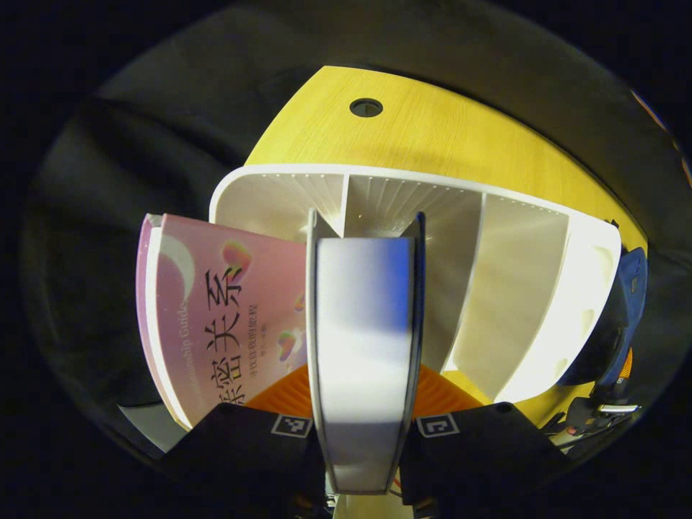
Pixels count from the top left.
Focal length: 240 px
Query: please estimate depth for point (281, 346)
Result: 16.8 cm
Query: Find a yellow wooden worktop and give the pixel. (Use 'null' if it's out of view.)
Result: (436, 137)
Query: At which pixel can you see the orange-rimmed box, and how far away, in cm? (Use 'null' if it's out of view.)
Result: null
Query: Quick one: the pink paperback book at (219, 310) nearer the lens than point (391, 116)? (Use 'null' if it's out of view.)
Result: yes
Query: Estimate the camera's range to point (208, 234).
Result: 9.4 cm
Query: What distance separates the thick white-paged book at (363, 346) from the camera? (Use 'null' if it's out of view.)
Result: 7.0 cm
